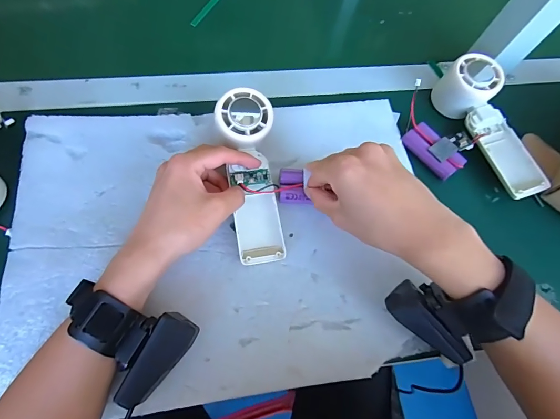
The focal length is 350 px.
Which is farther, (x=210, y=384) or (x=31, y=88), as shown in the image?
(x=31, y=88)

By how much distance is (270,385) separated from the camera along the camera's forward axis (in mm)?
302

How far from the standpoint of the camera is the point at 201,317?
302mm

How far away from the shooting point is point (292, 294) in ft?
1.071

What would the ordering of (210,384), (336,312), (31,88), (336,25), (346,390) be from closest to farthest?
(210,384)
(336,312)
(31,88)
(346,390)
(336,25)

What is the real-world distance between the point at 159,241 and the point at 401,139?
29.0cm

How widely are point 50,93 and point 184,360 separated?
12.87 inches

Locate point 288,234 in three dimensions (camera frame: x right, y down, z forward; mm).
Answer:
(8, 24, 349)

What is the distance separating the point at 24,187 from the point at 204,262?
0.192 metres

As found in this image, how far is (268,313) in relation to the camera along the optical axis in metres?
0.316

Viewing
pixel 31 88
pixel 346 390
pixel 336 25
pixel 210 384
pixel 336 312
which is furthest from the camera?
pixel 336 25

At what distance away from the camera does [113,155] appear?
1.151 feet

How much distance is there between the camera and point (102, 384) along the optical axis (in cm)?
25.1

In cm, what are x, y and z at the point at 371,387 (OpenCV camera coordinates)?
(12.0, 23.7, 49.4)

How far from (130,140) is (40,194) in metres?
0.101

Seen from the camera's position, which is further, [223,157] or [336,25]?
[336,25]

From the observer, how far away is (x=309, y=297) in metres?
0.327

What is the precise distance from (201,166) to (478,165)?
1.012ft

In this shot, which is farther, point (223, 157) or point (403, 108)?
point (403, 108)

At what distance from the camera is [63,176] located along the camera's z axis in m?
0.330

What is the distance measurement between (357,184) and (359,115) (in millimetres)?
175

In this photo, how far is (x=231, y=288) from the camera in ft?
1.046

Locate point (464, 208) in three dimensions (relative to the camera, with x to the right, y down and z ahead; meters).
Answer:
(0.204, -0.002, 0.407)
